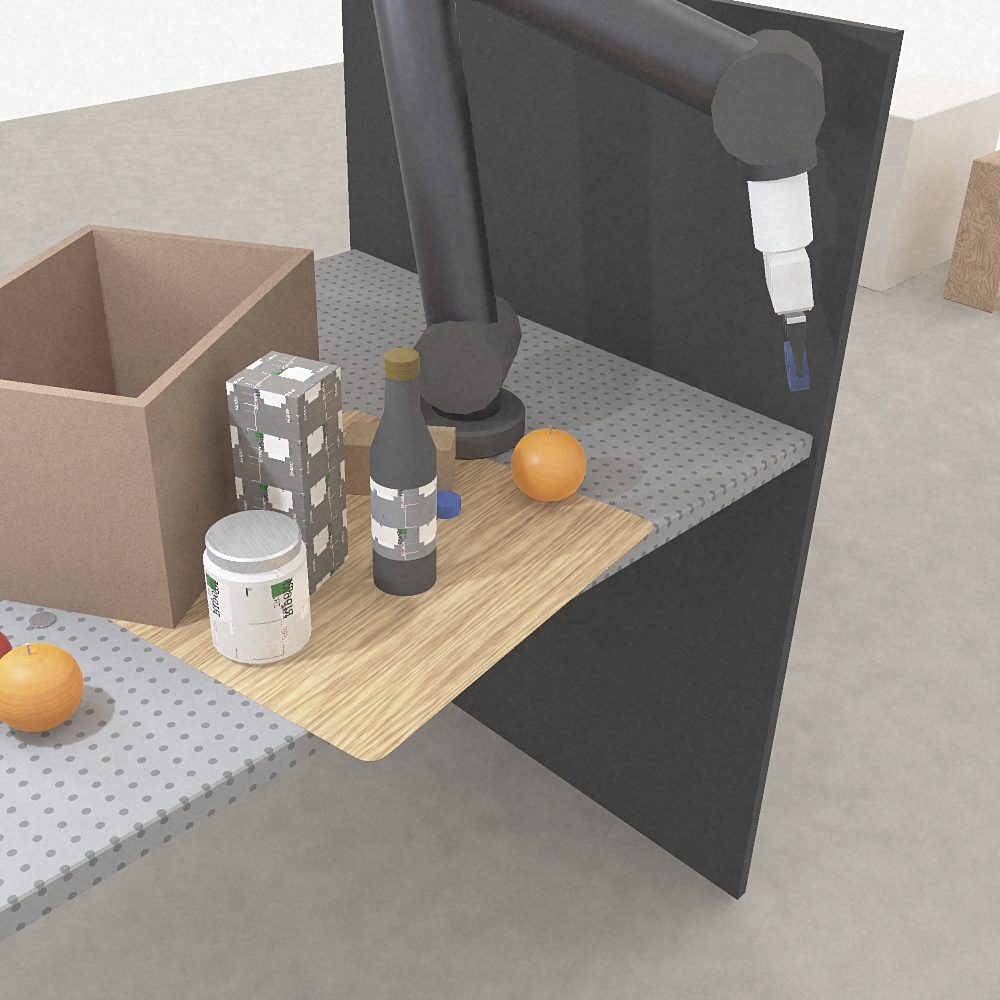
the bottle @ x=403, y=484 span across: 5.8 cm
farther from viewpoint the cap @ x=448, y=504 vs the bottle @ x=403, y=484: the cap
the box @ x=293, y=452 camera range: 108.2 cm
